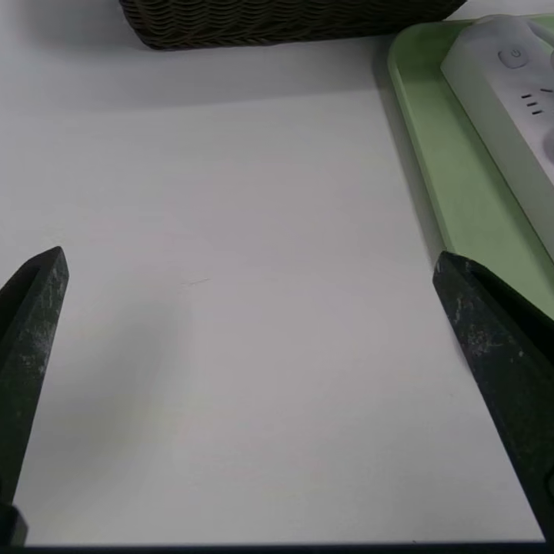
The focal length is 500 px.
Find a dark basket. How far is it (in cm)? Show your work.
Position in the image: (173, 24)
Endpoints: (131, 24), (411, 24)
Size in the image = 411 - 131 = 280 px
Real size ≈ 19.8 cm
Depth = focal length × real size / size in the image = 500 × 19.8 / 280 = 35.4 cm
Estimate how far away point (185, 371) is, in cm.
26.9
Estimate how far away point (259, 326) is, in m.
0.279
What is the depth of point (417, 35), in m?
0.349
